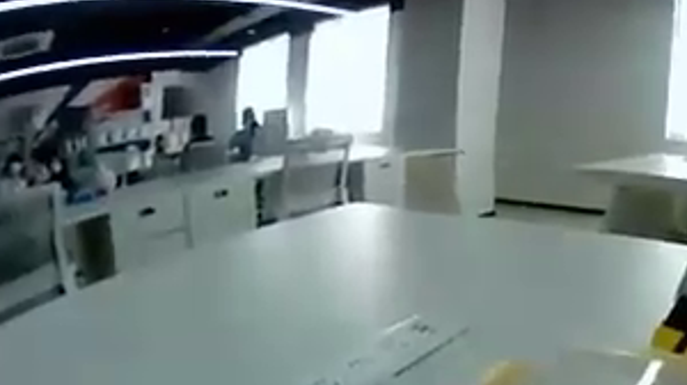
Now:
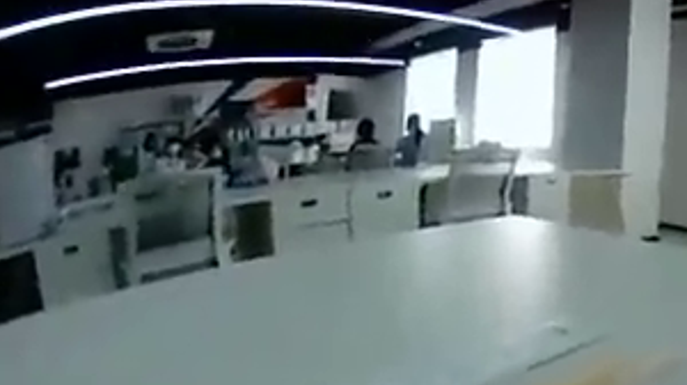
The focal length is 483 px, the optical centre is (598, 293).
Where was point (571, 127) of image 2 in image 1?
[404, 108]
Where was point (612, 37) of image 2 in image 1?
[446, 15]
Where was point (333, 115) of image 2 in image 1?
[167, 114]
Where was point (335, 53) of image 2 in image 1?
[170, 47]
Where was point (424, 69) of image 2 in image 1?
[256, 58]
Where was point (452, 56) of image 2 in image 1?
[284, 42]
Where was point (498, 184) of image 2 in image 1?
[333, 172]
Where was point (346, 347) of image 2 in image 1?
[199, 376]
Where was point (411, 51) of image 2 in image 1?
[244, 40]
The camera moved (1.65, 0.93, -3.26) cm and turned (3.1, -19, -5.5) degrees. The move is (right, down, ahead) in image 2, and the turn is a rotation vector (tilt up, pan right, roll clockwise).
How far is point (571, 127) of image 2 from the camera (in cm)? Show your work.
Same point in image 1: (404, 108)
Lens distortion: too large to triangulate
Depth by eye ≈ 467.5 cm
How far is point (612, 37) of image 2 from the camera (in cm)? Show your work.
Same point in image 1: (446, 15)
Lens distortion: too large to triangulate
Depth by eye ≈ 417.3 cm
